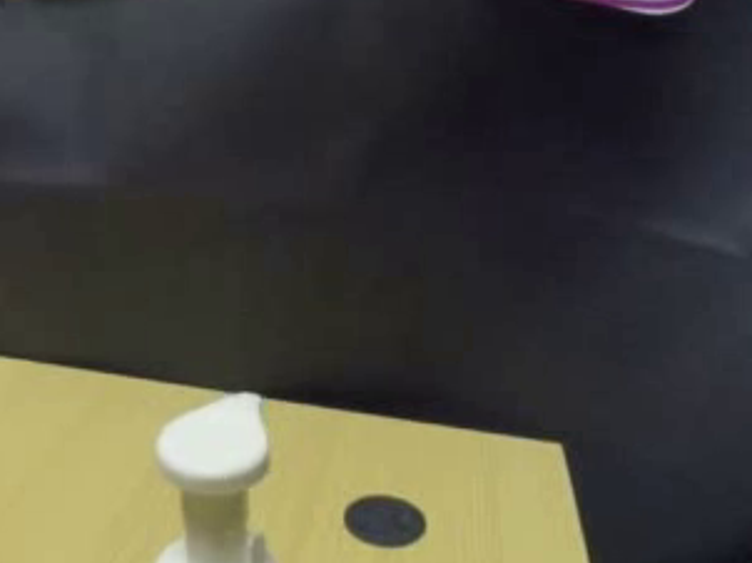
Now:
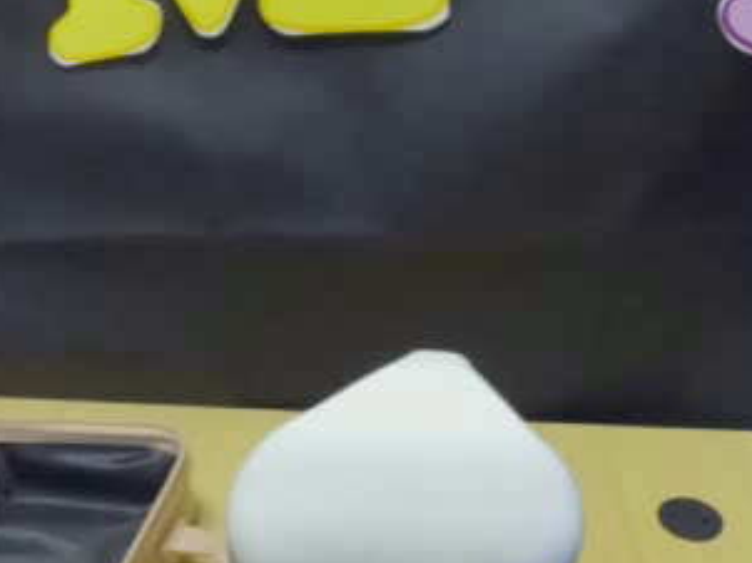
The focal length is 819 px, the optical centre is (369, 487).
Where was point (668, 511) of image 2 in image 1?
[360, 510]
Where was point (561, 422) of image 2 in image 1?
[287, 401]
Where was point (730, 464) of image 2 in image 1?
[473, 468]
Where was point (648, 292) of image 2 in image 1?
[398, 266]
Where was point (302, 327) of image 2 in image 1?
[47, 284]
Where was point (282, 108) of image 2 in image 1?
[34, 59]
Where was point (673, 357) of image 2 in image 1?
[428, 342]
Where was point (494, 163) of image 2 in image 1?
[231, 118]
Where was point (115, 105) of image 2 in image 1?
out of view
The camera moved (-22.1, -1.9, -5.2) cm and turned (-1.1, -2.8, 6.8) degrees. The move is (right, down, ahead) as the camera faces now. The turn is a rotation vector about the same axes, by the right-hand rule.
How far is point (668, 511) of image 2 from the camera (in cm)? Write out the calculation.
Match in image 1: (360, 510)
Lens distortion: too large to triangulate
Estimated depth: about 64.5 cm
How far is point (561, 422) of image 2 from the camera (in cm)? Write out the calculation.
Match in image 1: (287, 401)
Lens distortion: too large to triangulate
Estimated depth: about 78.0 cm
